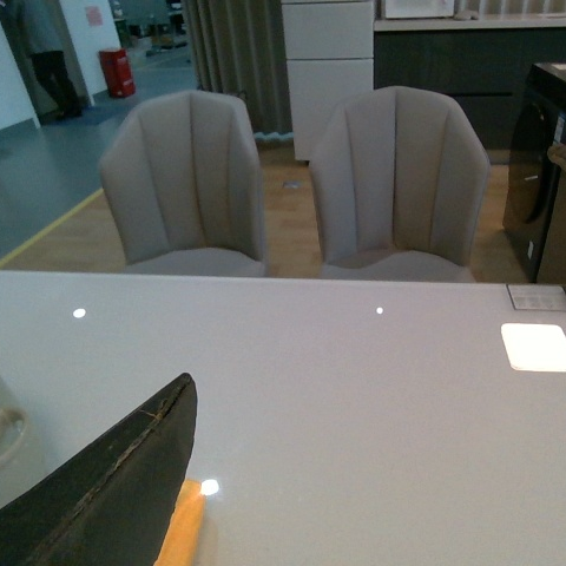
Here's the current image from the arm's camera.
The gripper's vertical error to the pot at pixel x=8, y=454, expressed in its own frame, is 231 millimetres down.
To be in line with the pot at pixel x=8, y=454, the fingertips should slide 281 millimetres to the left.
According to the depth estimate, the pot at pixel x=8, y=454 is 371 millimetres from the camera.
